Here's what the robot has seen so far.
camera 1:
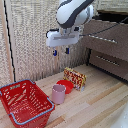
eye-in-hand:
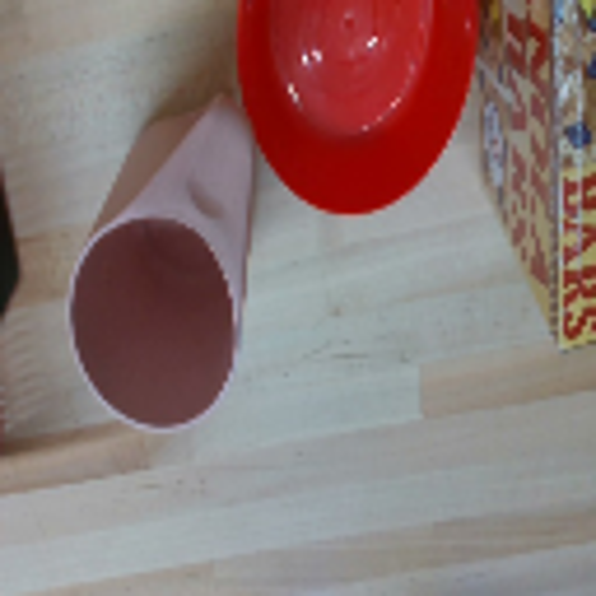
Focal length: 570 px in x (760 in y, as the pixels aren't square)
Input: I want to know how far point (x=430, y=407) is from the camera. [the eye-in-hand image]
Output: 0.397 metres
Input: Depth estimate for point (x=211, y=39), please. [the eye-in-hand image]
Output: 0.317 metres
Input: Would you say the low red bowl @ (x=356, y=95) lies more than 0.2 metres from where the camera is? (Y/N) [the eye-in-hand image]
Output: Y
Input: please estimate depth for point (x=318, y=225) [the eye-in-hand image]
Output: 0.352 metres
